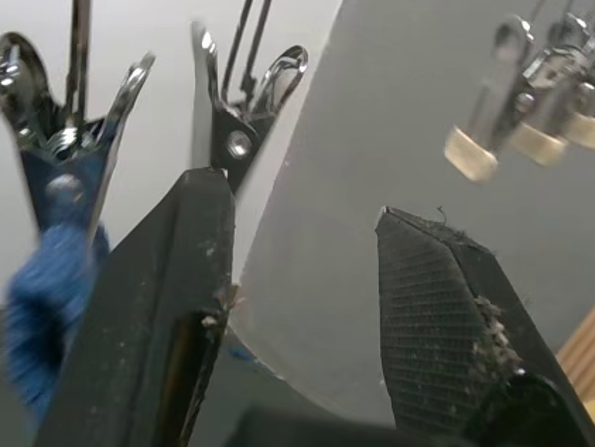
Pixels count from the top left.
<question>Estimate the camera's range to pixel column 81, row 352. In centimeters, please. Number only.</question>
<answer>6.1</answer>
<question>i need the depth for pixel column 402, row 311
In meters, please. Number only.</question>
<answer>0.089</answer>
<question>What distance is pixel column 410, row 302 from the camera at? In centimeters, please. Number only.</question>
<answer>8.7</answer>
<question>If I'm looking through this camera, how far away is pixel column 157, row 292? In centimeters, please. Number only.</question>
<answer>6.6</answer>
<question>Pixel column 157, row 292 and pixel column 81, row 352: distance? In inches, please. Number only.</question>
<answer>0.4</answer>
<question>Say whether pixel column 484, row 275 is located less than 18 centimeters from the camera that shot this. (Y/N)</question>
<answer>Y</answer>
